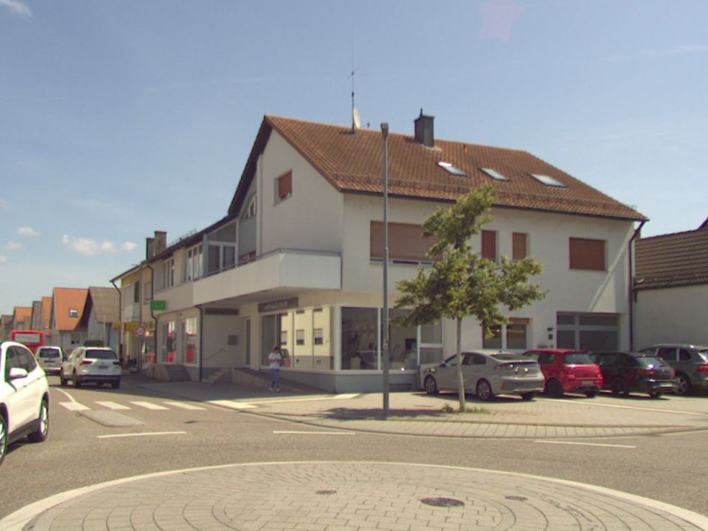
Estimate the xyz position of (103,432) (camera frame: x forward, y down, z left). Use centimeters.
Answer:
(1239, 292, 451)

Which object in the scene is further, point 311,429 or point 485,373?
point 485,373

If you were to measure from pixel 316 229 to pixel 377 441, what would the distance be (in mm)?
15143

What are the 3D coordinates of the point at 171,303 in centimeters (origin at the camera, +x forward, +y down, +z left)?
(3673, 188, 954)

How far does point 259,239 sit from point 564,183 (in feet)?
43.6

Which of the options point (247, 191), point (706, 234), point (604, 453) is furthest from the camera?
point (247, 191)

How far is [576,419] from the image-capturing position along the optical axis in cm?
1583

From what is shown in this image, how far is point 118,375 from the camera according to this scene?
27375 mm

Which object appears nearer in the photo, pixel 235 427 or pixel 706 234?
pixel 235 427

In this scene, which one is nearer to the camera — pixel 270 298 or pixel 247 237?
pixel 270 298

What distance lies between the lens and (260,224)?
103 ft

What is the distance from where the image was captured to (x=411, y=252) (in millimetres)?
25726

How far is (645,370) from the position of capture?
22962 mm

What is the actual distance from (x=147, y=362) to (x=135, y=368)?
16.7 ft

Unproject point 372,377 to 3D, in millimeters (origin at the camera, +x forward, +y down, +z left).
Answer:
(25000, 3799, -595)

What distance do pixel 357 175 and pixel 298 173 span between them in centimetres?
319

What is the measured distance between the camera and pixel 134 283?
4598 centimetres

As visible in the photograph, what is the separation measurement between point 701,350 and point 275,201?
16796 millimetres

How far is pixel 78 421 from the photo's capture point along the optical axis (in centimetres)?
1438

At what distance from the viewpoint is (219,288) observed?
2907 cm

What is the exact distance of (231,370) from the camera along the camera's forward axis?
33.2 m

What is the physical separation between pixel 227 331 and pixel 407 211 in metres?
12.1

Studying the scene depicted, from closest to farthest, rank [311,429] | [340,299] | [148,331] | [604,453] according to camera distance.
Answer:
[604,453] → [311,429] → [340,299] → [148,331]
